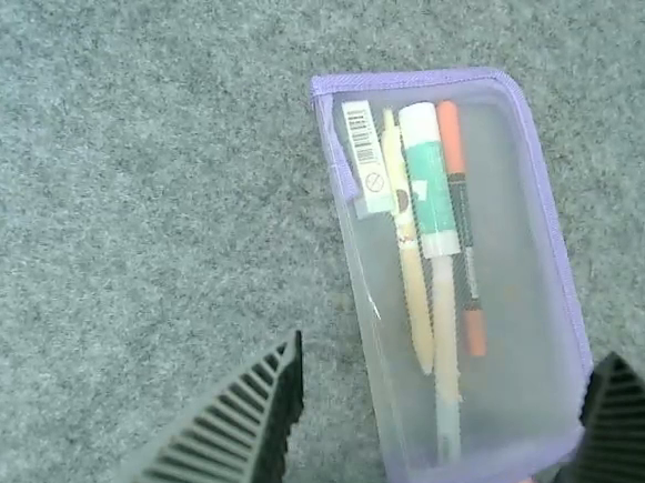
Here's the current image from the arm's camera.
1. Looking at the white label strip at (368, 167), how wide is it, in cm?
1.5cm.
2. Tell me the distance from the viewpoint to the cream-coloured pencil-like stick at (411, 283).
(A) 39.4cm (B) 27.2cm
B
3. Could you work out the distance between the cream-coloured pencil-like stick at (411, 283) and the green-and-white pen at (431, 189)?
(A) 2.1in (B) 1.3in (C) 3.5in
A
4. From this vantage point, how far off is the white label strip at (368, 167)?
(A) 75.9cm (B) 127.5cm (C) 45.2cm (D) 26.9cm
D
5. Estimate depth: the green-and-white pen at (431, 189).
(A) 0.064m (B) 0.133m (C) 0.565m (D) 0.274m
D
